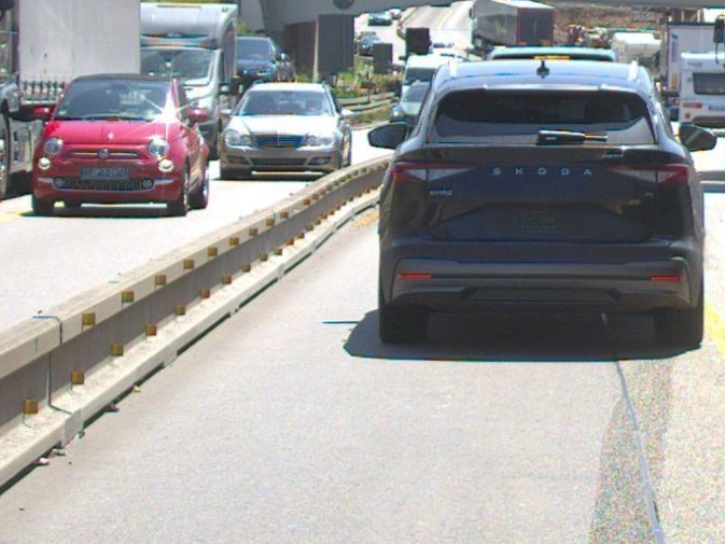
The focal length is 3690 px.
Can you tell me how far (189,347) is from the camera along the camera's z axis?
18.8 m

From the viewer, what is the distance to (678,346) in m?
20.8

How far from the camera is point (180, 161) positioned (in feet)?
129

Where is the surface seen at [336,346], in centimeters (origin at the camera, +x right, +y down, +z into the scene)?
(-14, 40, 1987)

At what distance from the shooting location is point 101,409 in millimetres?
15464

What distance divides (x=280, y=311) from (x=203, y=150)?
16312 millimetres

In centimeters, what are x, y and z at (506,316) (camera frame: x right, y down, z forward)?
(77, 23, 1968)

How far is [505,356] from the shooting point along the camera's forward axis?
19.8 m

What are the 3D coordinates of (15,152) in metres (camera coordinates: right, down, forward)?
(-3.96, -1.36, 42.43)

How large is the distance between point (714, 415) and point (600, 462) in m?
2.18

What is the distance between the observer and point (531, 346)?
20656mm

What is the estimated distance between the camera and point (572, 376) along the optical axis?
61.9 feet

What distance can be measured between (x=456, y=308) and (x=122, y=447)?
4.79 m

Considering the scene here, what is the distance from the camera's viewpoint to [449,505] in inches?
518

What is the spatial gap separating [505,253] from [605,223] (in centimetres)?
55

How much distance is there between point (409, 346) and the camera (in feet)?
66.8
